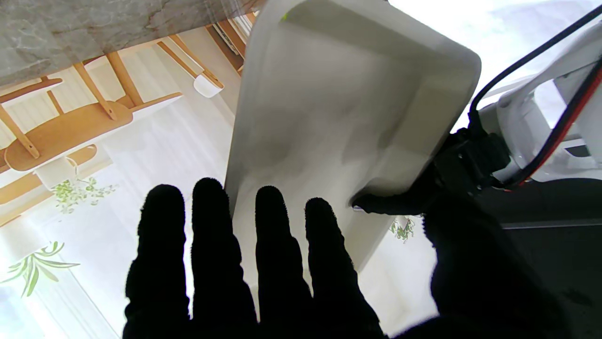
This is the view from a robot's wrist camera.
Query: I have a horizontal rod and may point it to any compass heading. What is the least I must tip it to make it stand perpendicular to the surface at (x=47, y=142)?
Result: 18°
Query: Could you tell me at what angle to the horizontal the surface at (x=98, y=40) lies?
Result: 0°
